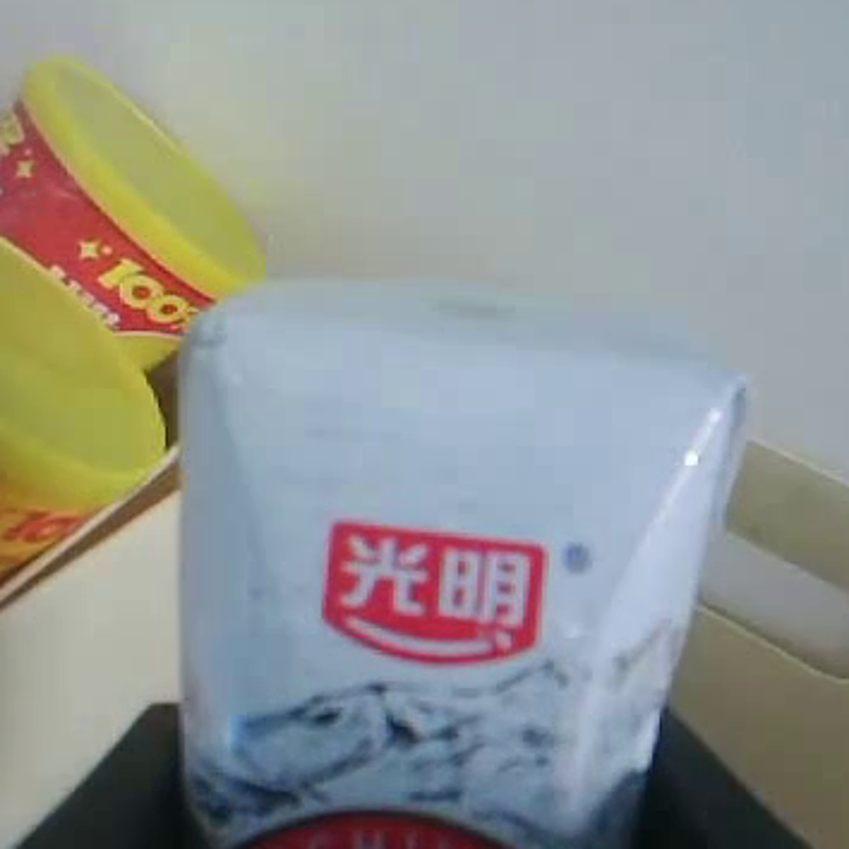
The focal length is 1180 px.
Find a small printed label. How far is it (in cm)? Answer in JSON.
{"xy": [428, 595], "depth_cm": 8.9}
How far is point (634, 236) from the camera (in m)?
0.259
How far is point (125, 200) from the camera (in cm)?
24.5
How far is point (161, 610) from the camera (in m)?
0.238
